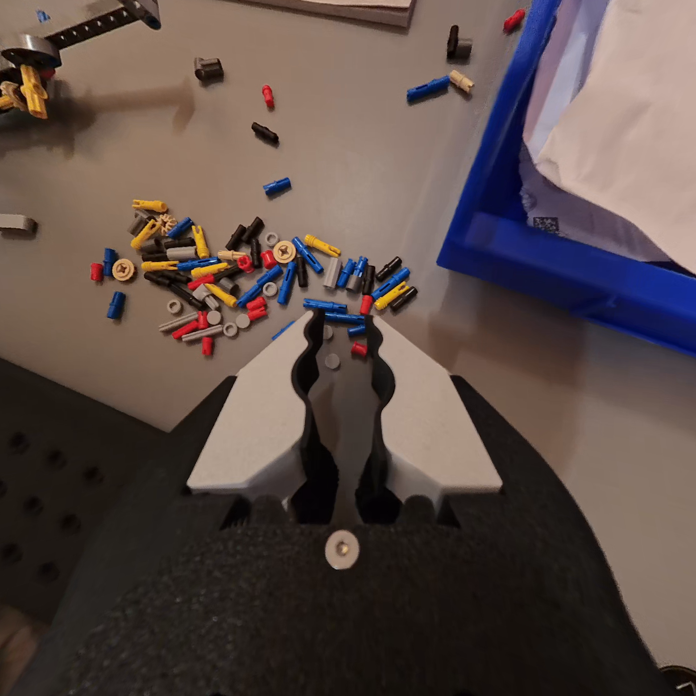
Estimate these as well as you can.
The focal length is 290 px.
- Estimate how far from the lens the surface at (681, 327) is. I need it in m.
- 0.11 meters
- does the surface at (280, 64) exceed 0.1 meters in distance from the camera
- yes
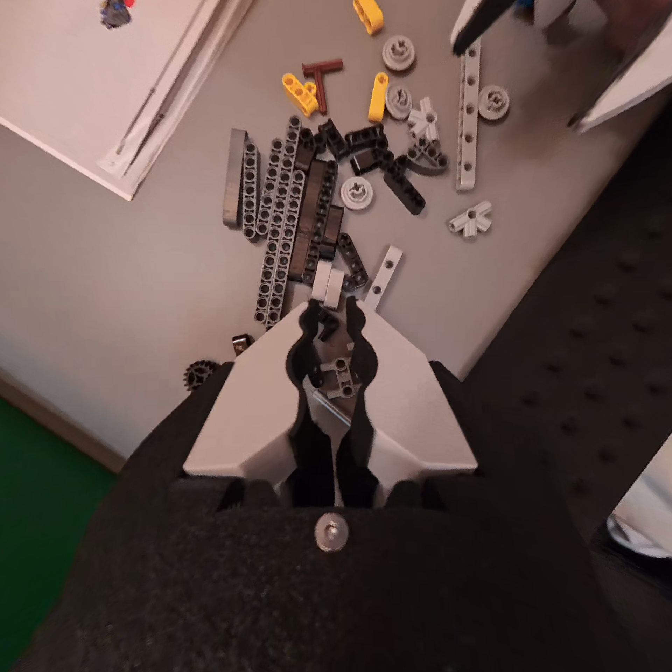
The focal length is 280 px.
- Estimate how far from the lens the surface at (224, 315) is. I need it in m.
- 0.17 meters
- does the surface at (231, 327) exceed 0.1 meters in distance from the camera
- yes
